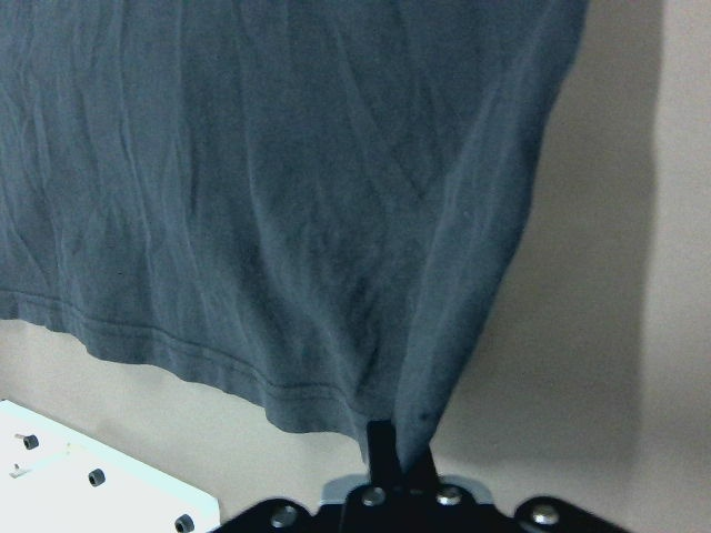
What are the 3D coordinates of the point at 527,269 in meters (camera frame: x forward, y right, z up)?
(0.157, 0.052, -0.001)

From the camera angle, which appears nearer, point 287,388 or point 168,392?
point 287,388

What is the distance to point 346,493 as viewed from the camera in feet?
0.37

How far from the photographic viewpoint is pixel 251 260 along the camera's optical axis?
20.1 cm

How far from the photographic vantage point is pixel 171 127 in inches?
8.23

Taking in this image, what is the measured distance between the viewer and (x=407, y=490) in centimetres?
11.3

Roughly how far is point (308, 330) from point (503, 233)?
0.09 m

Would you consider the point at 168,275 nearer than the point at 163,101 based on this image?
No

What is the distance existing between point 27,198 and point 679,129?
306 millimetres

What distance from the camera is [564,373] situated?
0.16 m

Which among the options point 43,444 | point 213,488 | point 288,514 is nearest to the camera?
point 288,514

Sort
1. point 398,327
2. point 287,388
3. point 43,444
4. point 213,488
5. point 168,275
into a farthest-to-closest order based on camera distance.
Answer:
point 43,444 → point 213,488 → point 168,275 → point 287,388 → point 398,327

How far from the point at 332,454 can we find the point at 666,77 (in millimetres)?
178

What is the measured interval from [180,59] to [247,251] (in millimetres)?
79

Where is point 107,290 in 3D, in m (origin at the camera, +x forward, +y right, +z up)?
(0.259, -0.126, -0.013)

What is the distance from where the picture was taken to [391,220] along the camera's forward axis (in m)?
0.17

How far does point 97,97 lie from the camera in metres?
0.23

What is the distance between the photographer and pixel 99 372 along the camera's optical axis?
298 mm

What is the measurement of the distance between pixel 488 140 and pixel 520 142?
0.034ft

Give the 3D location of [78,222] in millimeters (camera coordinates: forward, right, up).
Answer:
(265, -144, 22)

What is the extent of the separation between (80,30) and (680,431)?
0.904 ft

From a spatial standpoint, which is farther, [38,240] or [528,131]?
[38,240]

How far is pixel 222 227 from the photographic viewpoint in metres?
0.20
